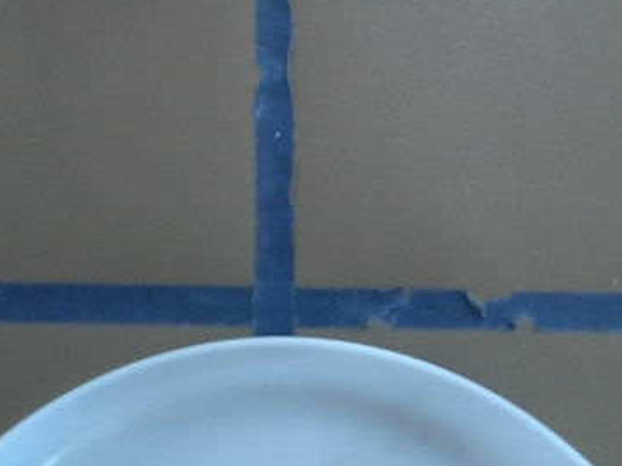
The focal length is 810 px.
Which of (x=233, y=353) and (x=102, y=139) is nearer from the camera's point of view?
(x=233, y=353)

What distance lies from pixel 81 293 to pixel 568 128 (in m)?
0.131

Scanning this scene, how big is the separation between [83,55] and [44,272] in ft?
0.188

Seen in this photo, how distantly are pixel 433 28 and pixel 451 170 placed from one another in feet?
0.127

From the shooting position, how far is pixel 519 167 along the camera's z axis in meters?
0.210

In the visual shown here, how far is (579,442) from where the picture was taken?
200mm

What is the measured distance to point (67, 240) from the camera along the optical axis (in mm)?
200

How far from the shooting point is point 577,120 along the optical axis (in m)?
0.213

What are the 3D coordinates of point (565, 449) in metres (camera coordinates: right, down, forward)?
(0.056, 0.048, 0.183)

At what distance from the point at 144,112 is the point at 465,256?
0.089 metres

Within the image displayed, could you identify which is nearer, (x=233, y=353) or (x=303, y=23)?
(x=233, y=353)

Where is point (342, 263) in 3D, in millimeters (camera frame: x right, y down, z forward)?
(8, 8, 204)

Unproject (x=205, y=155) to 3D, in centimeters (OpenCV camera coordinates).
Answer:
(-2.7, -2.0, 20.6)

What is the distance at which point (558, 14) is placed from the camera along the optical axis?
217 mm

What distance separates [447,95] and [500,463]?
3.61 inches

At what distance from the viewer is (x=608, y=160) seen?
211 millimetres

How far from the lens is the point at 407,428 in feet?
0.618

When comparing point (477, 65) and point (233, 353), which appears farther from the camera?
point (477, 65)

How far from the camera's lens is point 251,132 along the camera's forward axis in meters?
0.207

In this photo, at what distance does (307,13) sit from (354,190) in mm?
49

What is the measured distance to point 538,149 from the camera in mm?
211
